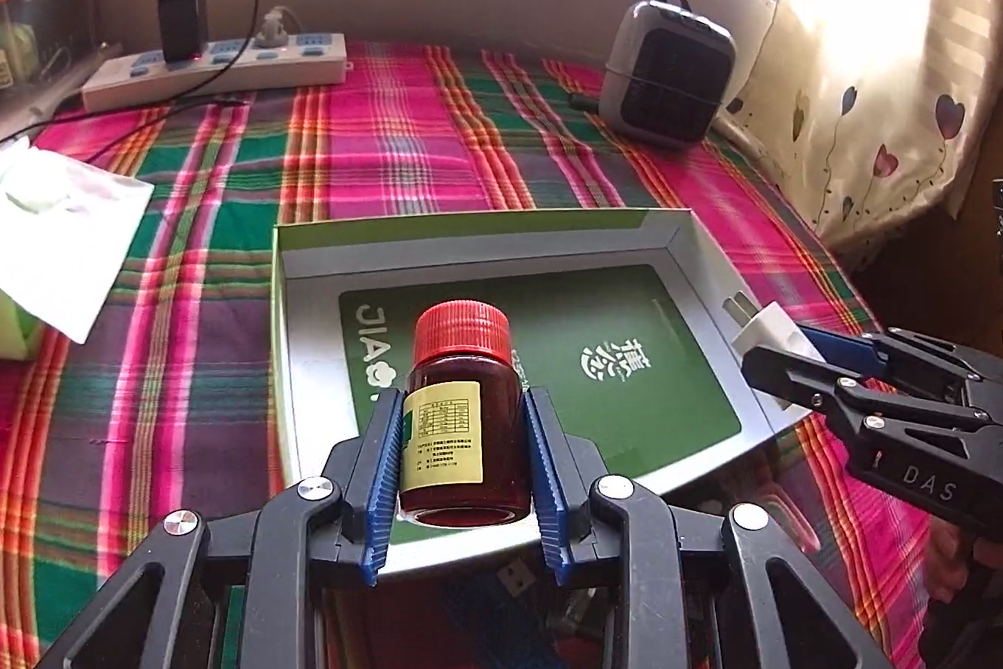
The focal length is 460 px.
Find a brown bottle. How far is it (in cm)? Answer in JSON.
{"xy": [466, 466], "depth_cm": 9.2}
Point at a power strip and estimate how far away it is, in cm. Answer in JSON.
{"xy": [315, 57], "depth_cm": 34.3}
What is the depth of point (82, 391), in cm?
15.0
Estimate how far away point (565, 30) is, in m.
0.499
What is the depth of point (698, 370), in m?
0.220
